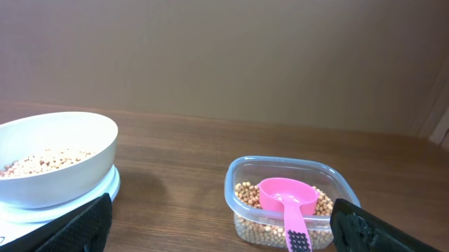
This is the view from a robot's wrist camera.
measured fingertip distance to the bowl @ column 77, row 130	356 mm
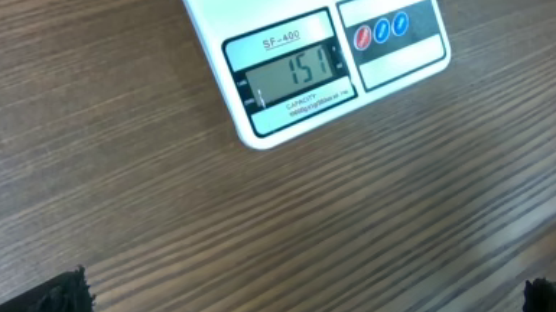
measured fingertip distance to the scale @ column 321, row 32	194 mm
